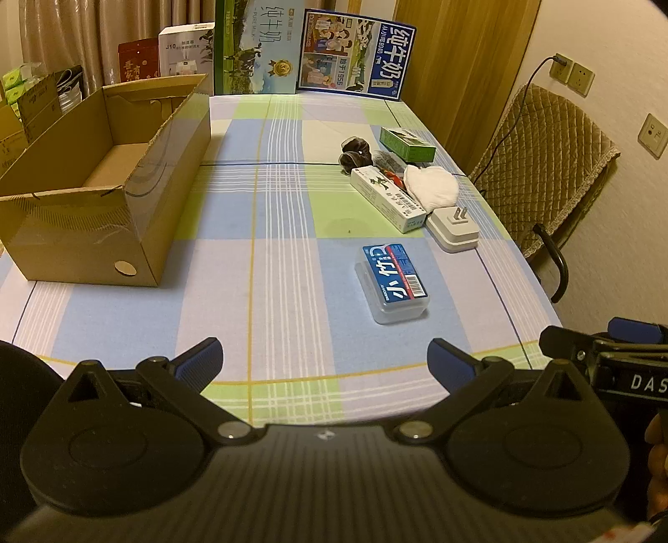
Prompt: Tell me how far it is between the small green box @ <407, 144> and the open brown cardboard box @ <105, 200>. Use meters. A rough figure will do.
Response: ~0.45 meters.

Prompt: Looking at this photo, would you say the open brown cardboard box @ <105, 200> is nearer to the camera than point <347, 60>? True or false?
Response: True.

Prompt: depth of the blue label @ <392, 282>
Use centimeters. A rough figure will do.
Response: ~30 centimeters.

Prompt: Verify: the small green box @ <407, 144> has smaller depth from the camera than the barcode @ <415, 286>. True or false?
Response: False.

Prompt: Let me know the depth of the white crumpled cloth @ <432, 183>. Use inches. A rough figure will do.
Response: ~17 inches.

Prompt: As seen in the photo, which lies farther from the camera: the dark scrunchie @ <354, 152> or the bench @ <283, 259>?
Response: The dark scrunchie.

